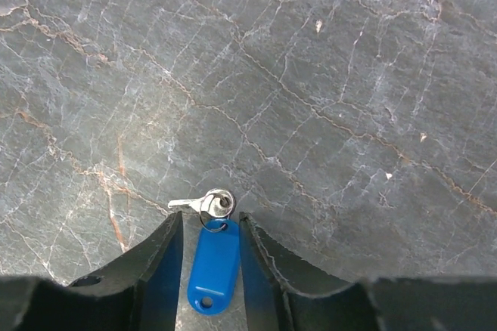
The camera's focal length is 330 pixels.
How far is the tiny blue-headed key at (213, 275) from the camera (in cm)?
16.3
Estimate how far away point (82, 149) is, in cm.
16.8
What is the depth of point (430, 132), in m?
0.15
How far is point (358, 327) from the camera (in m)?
0.04
